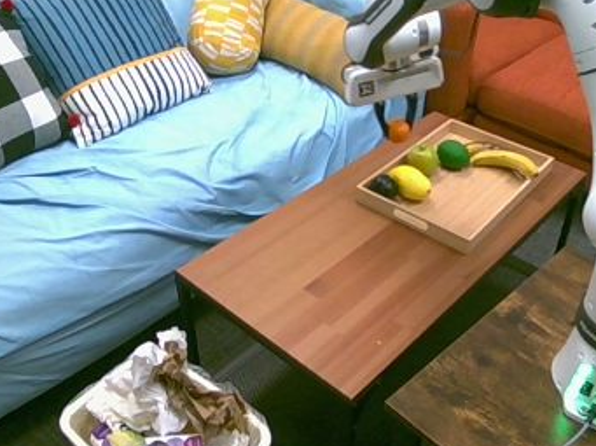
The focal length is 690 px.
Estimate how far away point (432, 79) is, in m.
1.400
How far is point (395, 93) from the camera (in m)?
1.398
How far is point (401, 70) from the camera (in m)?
1.359
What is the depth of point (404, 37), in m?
1.198
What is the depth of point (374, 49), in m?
1.176
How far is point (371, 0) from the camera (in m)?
1.276
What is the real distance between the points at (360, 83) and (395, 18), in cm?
27.8
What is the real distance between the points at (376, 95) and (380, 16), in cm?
27.8
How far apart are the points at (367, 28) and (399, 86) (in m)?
0.246
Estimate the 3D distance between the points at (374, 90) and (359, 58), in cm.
17.9
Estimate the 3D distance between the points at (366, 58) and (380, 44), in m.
0.047
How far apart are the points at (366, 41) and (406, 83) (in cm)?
23.5
